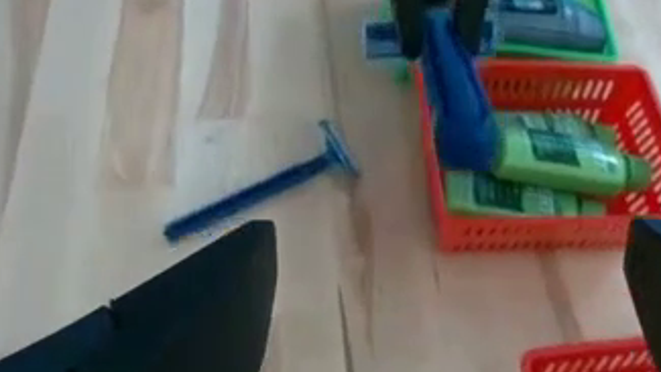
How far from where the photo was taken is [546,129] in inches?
15.84

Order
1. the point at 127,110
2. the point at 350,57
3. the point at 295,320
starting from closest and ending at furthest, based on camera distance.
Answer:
the point at 295,320 → the point at 127,110 → the point at 350,57

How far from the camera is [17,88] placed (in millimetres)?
421

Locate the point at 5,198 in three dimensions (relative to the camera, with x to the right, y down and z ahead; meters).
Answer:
(-0.175, 0.006, 0.380)

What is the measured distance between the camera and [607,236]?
369 millimetres

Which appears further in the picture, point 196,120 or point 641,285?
point 196,120

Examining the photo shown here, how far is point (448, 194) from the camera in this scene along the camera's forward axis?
0.37 metres

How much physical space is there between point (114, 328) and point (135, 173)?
33.6cm

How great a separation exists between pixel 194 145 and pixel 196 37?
0.296ft

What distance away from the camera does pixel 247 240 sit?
0.10m

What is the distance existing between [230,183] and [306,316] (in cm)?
9.2

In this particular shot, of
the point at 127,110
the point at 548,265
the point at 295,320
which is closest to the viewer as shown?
the point at 295,320

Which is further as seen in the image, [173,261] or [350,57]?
[350,57]

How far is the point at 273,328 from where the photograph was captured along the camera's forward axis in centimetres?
35.2

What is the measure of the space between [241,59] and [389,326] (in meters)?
0.20

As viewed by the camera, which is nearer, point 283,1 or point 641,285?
point 641,285

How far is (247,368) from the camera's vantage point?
3.73 inches

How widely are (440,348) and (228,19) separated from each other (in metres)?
0.27

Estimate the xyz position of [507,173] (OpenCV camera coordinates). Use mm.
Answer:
(100, -7, 366)

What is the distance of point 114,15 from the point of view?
0.46 meters

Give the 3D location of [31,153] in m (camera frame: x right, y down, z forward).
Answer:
(-0.169, -0.019, 0.397)

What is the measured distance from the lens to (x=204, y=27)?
18.20 inches

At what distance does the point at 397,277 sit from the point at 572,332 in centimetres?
10.2
